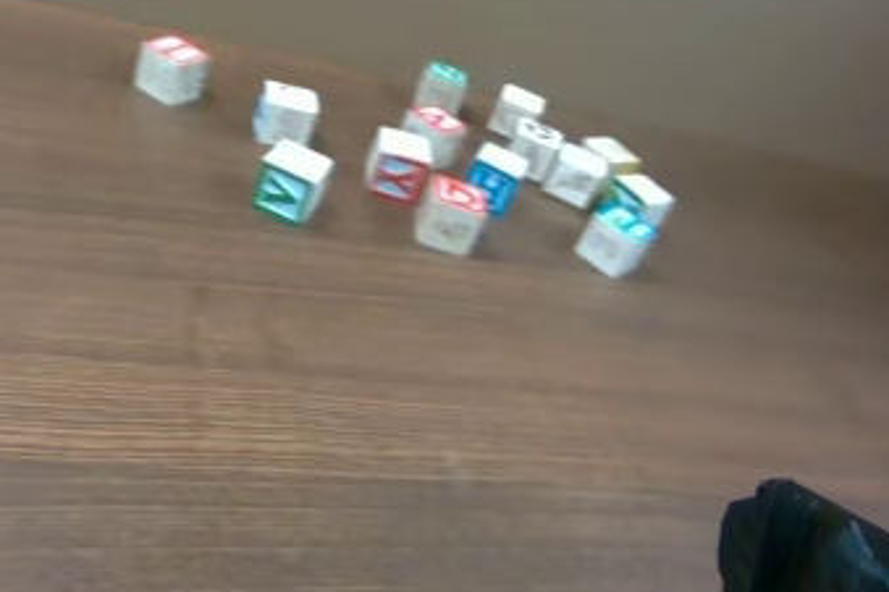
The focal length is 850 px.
### To stop the letter cube at (169,77) from being pushed sideways into the plainer cube at (496,174), which side of the letter cube at (169,77) should a stopper go on, right or left, as the camera sees it?
[a] left
[b] right
b

### Turn the picture a quarter turn counterclockwise: would the plainer cube at (496,174) be below or above the letter cube at (169,77)?
[a] above
[b] below
a

